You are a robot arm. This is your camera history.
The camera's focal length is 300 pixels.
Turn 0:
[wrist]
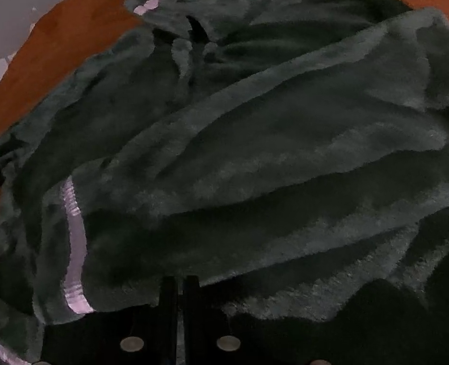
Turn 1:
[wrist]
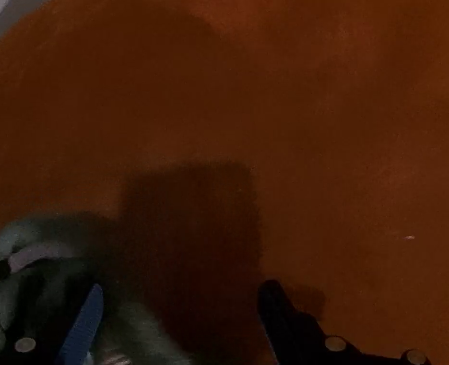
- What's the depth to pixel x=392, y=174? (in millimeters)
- about 166 mm
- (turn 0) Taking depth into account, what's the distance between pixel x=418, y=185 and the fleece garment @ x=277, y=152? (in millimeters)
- about 101 mm
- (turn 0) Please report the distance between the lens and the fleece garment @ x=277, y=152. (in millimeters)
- about 205 mm
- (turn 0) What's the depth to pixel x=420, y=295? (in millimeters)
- about 141 mm
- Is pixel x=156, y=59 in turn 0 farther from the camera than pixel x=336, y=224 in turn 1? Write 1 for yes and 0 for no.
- 1
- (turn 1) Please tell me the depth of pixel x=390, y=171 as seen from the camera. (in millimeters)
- about 166 mm
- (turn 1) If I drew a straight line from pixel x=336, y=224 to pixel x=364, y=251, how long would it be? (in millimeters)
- about 24 mm
